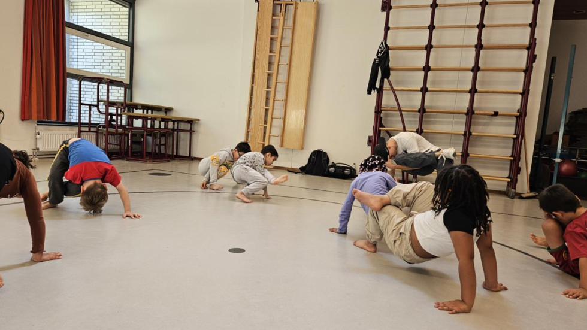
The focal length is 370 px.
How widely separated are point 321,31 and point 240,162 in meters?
3.52

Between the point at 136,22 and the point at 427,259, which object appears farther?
the point at 136,22

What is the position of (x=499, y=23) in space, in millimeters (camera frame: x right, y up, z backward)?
(2992, 2056, -5312)

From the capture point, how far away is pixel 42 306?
1263 millimetres

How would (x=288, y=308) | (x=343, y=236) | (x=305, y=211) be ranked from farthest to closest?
(x=305, y=211), (x=343, y=236), (x=288, y=308)

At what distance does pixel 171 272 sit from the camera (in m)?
1.63

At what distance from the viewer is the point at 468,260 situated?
140 cm

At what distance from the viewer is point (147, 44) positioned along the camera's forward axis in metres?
7.34

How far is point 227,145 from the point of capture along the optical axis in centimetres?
685

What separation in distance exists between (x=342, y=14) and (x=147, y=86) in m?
4.09

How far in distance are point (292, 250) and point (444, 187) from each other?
0.95m

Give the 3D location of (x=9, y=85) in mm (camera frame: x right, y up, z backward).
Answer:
(-4019, 1120, -5176)

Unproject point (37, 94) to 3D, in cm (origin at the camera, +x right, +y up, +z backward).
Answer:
(-381, 104, -543)

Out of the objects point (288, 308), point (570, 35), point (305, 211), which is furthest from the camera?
point (570, 35)

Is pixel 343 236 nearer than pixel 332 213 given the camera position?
Yes

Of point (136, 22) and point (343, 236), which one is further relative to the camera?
point (136, 22)

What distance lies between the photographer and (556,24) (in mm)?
6406

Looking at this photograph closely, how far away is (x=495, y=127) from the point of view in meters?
5.39

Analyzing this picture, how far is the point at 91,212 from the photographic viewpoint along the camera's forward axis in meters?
2.61

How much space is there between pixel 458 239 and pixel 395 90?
467 cm

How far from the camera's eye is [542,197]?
204cm

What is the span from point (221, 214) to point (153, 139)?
4132mm

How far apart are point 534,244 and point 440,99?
3402 millimetres
